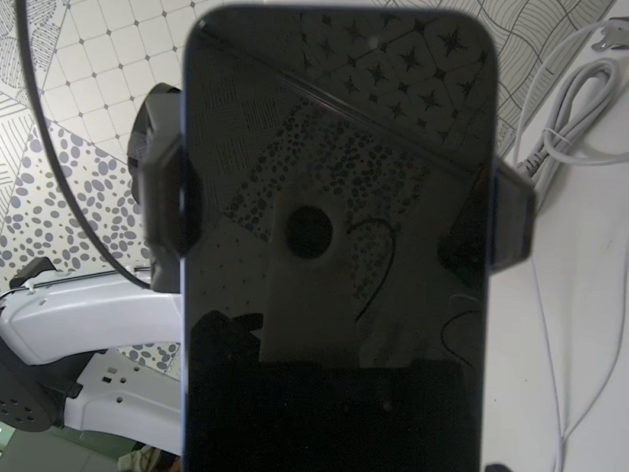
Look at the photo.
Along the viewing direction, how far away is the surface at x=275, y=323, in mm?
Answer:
The depth is 89 mm.
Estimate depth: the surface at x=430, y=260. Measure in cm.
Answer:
Its depth is about 9.0 cm.
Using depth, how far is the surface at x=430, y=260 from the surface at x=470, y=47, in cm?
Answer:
I'd say 4.4 cm.
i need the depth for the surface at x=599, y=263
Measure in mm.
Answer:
345 mm or so.
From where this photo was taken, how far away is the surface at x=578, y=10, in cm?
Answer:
60.5 cm, roughly.
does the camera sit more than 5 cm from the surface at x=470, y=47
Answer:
yes
